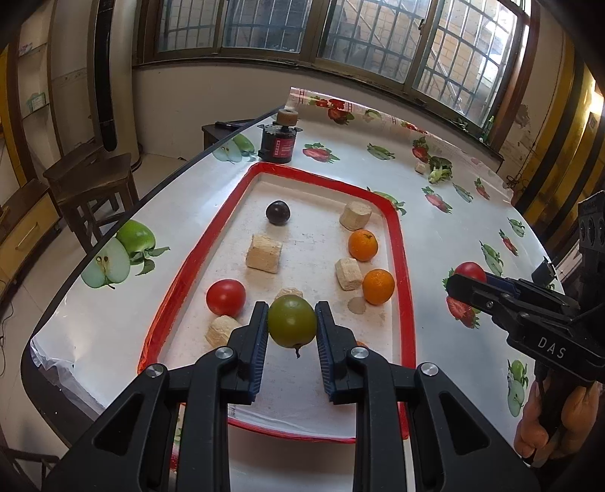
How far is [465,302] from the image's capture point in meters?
0.126

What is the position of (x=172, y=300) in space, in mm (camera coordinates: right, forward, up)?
(-94, 165, -42)

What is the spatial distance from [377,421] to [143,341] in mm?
184

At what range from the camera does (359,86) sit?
1066 mm

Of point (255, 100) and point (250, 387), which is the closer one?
point (250, 387)

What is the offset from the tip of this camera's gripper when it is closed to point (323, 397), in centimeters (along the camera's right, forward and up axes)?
(2.7, 2.6, -8.4)

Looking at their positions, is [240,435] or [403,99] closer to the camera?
[240,435]

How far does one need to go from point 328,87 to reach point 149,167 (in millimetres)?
1507

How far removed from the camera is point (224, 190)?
304 millimetres

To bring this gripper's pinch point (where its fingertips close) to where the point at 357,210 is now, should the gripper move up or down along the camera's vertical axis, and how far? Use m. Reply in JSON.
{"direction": "up", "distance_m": 0.082}

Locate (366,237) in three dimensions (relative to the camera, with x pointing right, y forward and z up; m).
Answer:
(0.084, 0.247, 0.012)

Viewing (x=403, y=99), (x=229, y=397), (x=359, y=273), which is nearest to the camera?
(x=229, y=397)

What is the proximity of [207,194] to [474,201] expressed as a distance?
662mm

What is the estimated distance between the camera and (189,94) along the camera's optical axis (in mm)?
1289

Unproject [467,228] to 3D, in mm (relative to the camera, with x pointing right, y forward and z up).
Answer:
(366, 381, 41)

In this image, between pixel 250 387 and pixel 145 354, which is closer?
pixel 250 387

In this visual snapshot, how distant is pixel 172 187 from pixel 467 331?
0.417 m

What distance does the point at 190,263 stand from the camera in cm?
18.9

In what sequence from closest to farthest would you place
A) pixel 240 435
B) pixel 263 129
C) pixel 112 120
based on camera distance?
pixel 240 435
pixel 263 129
pixel 112 120

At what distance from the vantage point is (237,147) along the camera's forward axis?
0.368m

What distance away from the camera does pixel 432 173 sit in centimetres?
47.5

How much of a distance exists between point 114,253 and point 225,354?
19.3 centimetres

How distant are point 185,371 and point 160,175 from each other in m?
1.881

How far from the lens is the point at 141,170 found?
61.87 inches

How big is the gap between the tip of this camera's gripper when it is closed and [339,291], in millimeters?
111

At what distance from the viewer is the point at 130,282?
185 millimetres

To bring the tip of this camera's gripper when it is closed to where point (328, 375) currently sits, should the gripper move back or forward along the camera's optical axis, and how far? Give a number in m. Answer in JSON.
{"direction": "back", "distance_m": 0.054}
